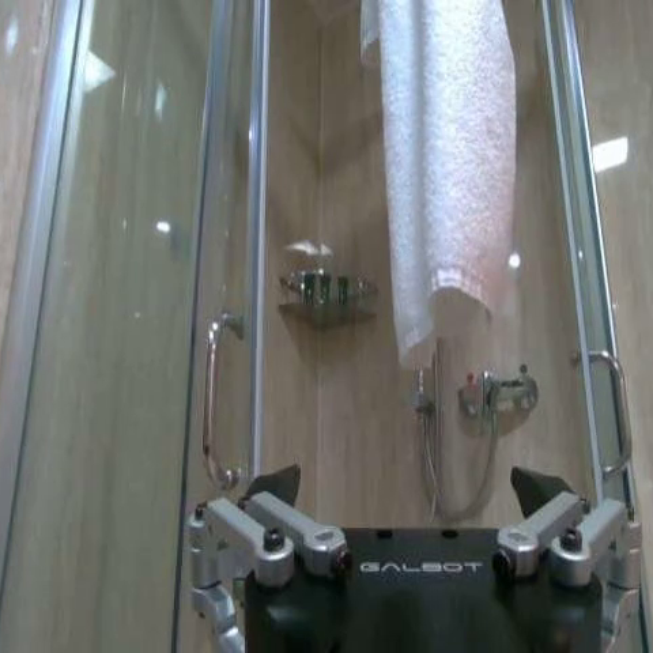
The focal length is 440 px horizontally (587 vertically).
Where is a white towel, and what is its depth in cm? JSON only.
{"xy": [444, 48], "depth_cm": 41.9}
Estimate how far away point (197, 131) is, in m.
0.589
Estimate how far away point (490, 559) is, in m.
0.123
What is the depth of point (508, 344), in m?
1.191
